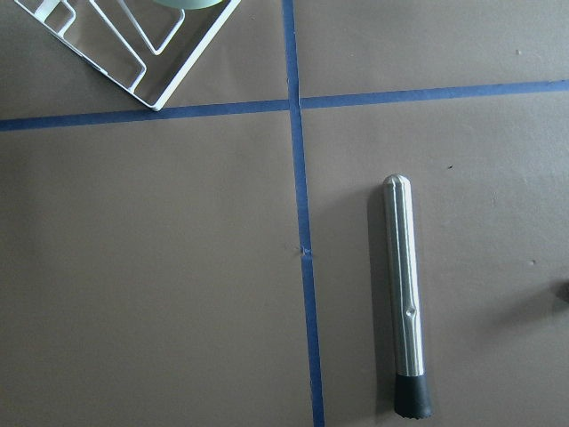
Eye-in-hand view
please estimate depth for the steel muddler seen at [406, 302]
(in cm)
35.5 cm
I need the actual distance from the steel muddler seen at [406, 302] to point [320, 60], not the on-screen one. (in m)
0.227 m
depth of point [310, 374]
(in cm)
37.3 cm
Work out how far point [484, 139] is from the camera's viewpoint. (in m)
0.375 m
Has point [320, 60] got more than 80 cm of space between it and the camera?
no
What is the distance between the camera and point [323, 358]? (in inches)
14.7 in
